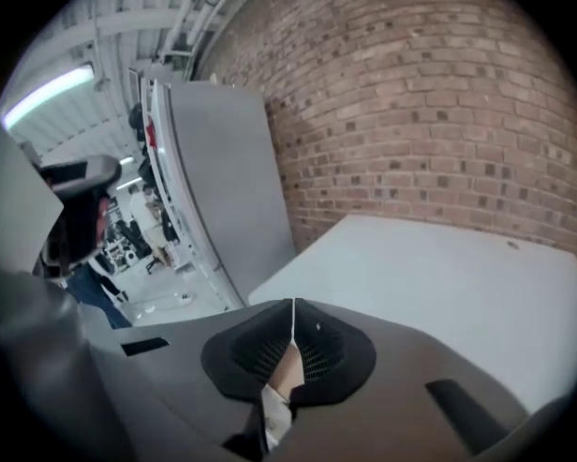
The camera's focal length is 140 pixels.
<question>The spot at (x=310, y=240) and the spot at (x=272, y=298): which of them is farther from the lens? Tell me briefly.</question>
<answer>the spot at (x=310, y=240)</answer>
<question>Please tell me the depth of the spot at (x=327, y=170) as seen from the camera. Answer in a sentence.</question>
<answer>Its depth is about 65.0 centimeters.</answer>
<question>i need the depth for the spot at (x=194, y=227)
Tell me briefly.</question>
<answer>51.2 centimeters.</answer>
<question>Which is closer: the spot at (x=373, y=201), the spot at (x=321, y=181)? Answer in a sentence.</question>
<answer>The spot at (x=373, y=201) is nearer the lens.</answer>
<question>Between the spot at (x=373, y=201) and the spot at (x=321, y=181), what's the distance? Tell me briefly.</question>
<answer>~27.7 centimeters</answer>
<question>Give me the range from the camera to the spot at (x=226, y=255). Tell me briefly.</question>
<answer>Looks like 63.0 centimeters.</answer>
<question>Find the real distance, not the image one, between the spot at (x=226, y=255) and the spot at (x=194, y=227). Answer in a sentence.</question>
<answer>My estimate is 19.4 centimeters.</answer>
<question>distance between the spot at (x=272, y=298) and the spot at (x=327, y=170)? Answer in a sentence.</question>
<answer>I'd say 61.3 centimeters.</answer>
